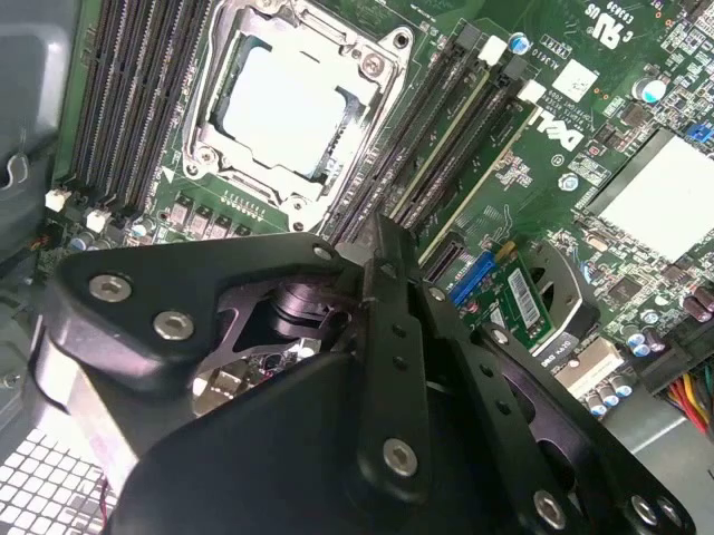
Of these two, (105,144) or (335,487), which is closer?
(335,487)

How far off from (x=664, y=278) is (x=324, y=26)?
19.3 cm

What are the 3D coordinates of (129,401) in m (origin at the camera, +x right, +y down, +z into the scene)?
(-0.035, 0.021, 0.068)

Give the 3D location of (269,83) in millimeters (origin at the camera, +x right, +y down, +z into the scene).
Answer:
(-35, -73, 177)

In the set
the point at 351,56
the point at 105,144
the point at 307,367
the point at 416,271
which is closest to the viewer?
the point at 307,367

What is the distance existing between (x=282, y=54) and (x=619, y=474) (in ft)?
0.560

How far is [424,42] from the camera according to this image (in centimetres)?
17.0

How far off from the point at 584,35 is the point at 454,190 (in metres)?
0.074

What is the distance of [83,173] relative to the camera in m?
0.209

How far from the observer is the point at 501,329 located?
129mm

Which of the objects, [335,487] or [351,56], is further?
[351,56]

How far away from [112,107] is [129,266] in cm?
14.9

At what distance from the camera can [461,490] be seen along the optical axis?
0.071 metres

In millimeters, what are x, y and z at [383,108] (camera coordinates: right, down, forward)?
(11, -64, 182)

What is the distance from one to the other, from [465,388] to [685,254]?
6.91 inches

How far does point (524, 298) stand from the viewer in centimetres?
16.9

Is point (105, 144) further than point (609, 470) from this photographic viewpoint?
Yes

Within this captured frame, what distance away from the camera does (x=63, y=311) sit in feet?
0.220

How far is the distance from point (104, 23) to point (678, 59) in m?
0.224

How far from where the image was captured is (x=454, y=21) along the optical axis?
6.51 inches

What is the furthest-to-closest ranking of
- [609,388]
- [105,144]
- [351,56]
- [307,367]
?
[609,388]
[105,144]
[351,56]
[307,367]

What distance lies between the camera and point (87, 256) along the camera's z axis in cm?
7.6

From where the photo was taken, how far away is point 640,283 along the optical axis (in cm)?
21.4
